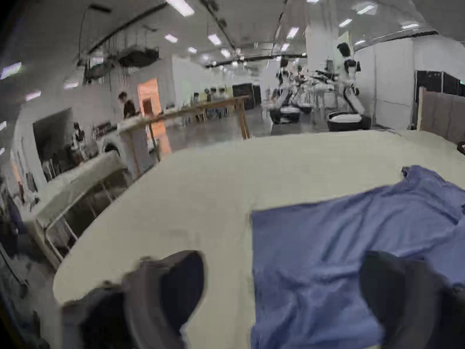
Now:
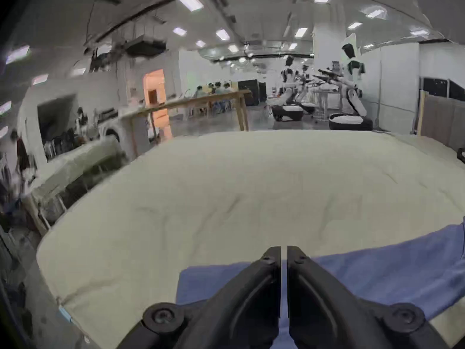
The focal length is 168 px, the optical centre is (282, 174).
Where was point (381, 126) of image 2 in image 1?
[379, 122]
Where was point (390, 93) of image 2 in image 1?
[386, 89]
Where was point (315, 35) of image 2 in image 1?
[307, 35]
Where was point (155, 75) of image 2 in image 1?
[149, 85]
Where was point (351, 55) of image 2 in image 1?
[347, 54]
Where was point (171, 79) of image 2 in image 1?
[166, 88]
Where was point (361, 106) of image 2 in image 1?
[359, 104]
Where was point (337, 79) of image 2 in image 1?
[334, 78]
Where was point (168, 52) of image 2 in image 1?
[161, 60]
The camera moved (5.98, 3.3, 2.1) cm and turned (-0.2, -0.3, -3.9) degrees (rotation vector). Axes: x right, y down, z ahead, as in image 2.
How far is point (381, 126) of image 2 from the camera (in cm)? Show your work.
Same point in image 1: (379, 122)
Lens distortion: too large to triangulate
Depth by eye ≈ 295.8 cm
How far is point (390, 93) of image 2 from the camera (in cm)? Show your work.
Same point in image 1: (386, 89)
Lens distortion: too large to triangulate
Depth by eye ≈ 249.1 cm
